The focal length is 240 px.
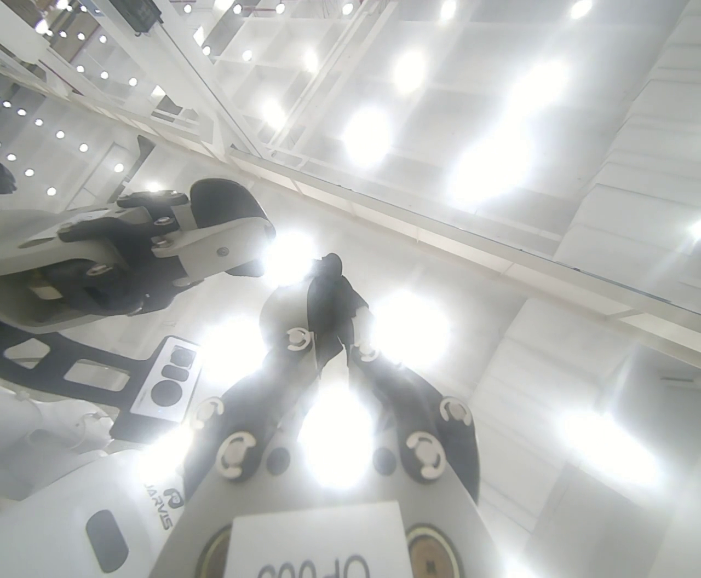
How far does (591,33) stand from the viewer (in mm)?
3544

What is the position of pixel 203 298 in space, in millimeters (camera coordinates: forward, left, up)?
(4283, 2348, -200)

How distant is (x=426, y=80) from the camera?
4017 millimetres

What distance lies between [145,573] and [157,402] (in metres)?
0.303

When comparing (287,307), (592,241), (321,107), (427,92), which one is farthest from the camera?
(321,107)

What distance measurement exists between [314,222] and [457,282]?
2.775m

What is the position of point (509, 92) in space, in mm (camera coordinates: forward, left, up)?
(3738, -2640, 2977)

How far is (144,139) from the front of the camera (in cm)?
529.9

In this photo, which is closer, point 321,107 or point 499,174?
point 499,174

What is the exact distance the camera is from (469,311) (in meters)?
4.153

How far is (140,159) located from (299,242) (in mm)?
4015

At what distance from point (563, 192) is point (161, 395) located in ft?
16.498

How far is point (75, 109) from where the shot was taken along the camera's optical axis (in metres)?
5.346

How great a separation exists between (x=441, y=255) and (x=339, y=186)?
6.938 feet

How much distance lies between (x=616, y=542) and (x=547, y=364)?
206.2 cm

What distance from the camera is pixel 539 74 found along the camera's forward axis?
144.28 inches

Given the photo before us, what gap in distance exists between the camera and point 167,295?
119 millimetres

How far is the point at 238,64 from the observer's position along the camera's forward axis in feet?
16.374

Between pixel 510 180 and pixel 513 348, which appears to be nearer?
pixel 510 180

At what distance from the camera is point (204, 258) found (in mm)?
116

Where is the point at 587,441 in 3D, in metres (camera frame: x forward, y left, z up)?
(3.650, -3.742, -2.315)

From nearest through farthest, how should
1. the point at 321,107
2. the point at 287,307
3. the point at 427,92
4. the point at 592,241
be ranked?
the point at 287,307, the point at 592,241, the point at 427,92, the point at 321,107

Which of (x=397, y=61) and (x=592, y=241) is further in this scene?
(x=397, y=61)
